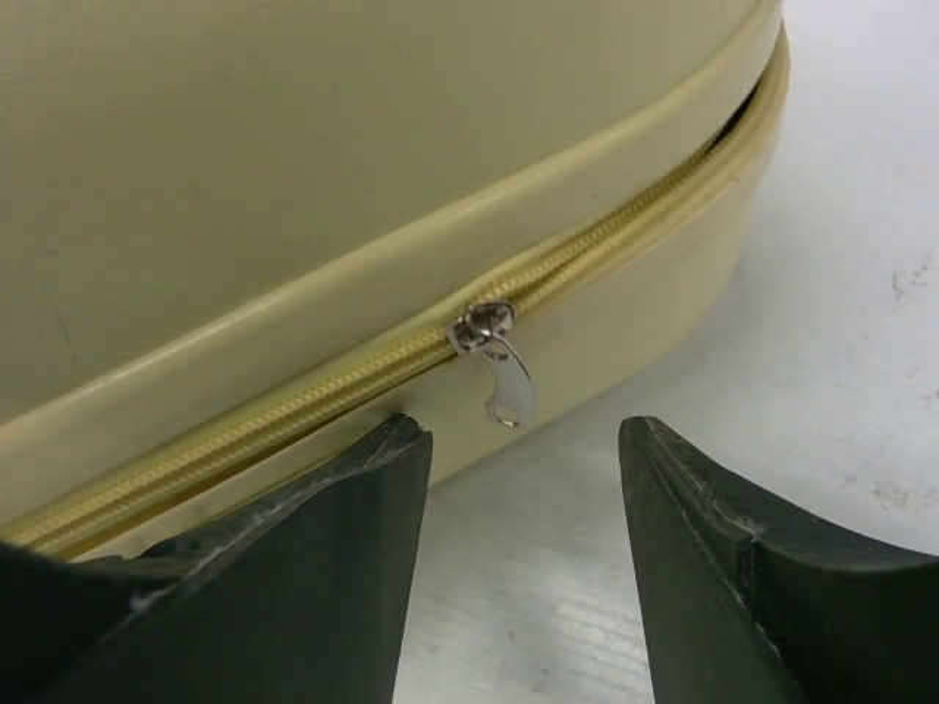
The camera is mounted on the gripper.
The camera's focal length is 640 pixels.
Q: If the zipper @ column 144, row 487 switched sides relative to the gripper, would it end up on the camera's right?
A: yes
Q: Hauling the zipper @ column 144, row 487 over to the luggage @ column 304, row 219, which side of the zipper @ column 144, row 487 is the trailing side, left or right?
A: left
